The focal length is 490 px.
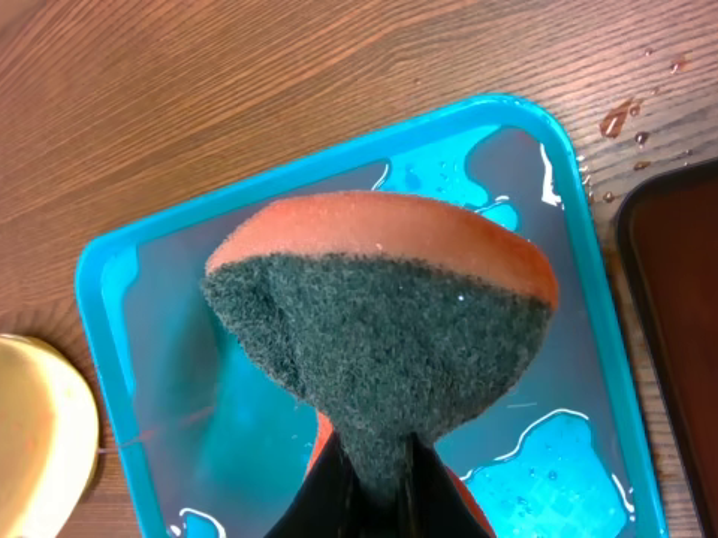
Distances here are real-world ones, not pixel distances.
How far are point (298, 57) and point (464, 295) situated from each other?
302 millimetres

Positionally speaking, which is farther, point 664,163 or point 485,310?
point 664,163

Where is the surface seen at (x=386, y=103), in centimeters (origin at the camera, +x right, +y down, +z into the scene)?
(1.8, -10.5, 30.7)

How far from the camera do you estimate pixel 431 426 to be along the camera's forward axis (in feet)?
0.26

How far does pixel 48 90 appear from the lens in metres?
0.44

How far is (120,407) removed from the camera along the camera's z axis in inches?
17.11

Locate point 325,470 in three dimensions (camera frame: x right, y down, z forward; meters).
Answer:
(-0.005, 0.030, 0.073)

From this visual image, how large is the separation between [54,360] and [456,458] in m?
0.35

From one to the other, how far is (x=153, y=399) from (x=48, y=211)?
0.664ft

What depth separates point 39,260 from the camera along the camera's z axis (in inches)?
18.58

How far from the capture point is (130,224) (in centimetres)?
40.1

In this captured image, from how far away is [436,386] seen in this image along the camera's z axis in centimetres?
7.6

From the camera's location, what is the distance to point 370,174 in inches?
12.42

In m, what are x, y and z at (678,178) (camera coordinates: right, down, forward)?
(0.164, -0.047, 0.241)

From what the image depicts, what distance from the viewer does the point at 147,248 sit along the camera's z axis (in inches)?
16.03

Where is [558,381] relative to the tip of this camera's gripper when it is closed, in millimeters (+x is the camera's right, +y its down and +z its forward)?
(114, 32, 185)

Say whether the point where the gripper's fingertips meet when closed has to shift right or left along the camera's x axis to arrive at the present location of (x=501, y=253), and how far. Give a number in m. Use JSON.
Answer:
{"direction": "right", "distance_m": 0.019}

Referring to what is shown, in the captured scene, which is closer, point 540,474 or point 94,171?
point 540,474

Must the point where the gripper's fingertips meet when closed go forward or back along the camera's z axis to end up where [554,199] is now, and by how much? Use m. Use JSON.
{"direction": "forward", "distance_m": 0.175}

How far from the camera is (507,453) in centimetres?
29.8

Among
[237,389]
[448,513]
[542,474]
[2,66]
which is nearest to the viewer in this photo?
[448,513]

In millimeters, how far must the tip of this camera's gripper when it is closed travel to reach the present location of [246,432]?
320

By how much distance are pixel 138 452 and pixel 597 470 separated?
0.38m

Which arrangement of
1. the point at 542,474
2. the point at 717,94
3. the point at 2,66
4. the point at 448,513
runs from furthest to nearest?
the point at 2,66, the point at 542,474, the point at 717,94, the point at 448,513

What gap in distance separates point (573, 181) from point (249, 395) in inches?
10.91

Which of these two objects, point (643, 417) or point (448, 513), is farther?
point (643, 417)

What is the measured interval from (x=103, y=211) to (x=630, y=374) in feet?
1.38
